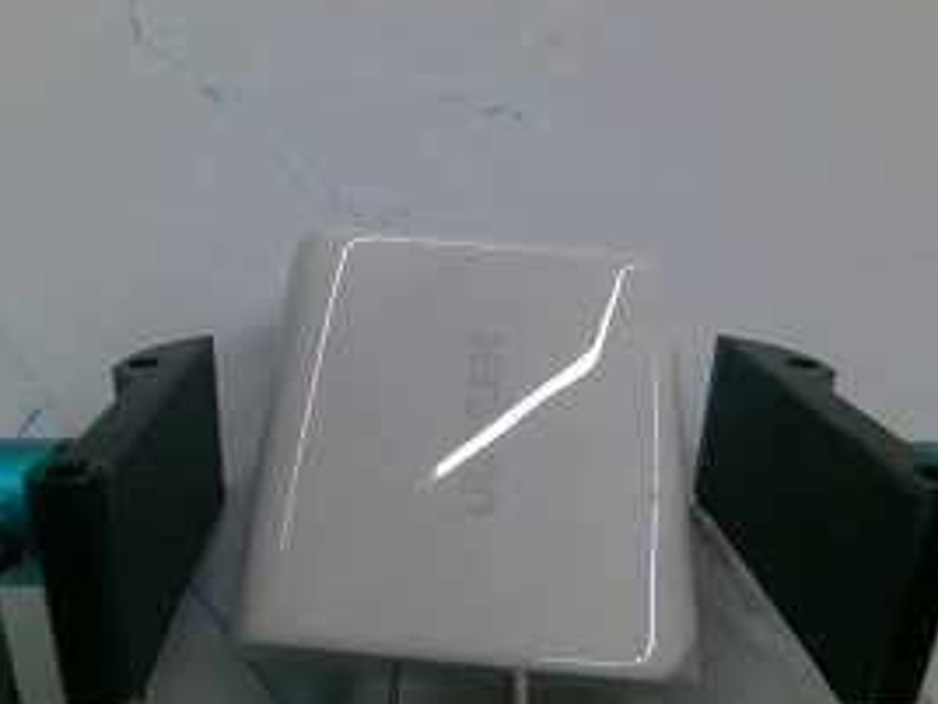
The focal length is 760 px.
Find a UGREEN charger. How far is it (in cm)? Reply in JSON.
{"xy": [470, 530], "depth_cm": 7.6}
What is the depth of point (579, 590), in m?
0.074
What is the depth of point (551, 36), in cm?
14.4
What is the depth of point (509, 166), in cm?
12.9
